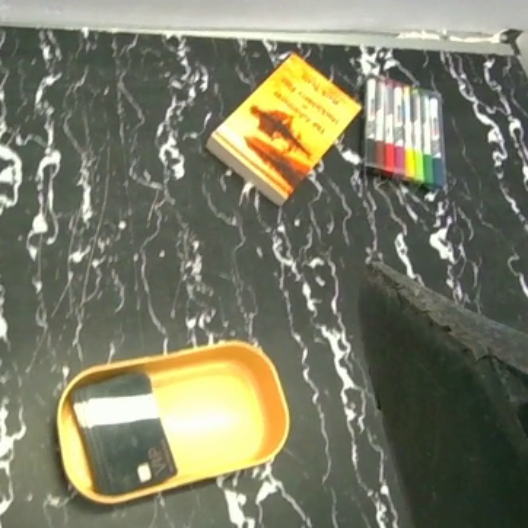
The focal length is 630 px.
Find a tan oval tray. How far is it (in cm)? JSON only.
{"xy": [222, 404], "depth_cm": 56.0}
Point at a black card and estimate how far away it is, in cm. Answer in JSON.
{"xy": [114, 401], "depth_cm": 51.7}
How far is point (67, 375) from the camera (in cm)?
54.7
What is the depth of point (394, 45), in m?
0.85
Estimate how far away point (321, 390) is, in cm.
59.5
